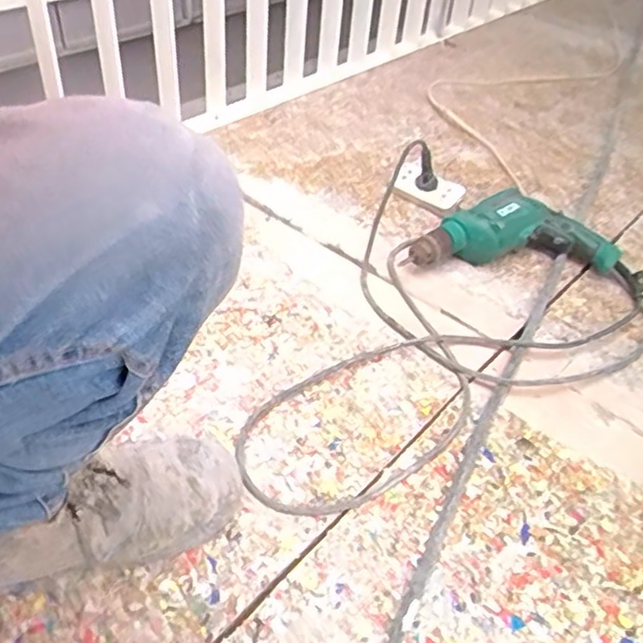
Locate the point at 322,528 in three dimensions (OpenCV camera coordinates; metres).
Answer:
(0.001, 0.192, 0.600)

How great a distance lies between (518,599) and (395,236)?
1.726 ft

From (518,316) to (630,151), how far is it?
54.5 centimetres

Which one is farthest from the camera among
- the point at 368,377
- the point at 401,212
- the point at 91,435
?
the point at 401,212

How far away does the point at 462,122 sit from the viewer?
1.175 m

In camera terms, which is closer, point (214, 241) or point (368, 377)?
point (214, 241)

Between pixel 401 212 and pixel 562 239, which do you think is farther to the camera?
pixel 401 212

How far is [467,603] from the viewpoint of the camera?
556 millimetres

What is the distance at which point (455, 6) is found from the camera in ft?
5.016

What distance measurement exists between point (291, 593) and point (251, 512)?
3.30 inches

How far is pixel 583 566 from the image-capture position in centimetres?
58.7

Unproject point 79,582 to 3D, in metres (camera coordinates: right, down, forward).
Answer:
(-0.205, 0.221, 0.551)

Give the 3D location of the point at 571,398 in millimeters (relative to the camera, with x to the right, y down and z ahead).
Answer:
(280, 86, 723)

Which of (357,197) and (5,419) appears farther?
(357,197)

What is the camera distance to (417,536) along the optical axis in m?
0.598

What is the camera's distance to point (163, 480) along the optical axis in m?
0.562

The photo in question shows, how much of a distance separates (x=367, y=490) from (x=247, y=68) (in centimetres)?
83.1

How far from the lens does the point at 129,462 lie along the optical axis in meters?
0.574

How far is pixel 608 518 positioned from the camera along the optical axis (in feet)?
2.047

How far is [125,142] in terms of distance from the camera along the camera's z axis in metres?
0.266

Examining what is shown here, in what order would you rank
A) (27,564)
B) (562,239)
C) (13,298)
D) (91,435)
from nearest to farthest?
(13,298) → (91,435) → (27,564) → (562,239)

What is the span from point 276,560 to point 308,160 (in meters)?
0.679

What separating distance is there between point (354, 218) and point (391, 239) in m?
0.064
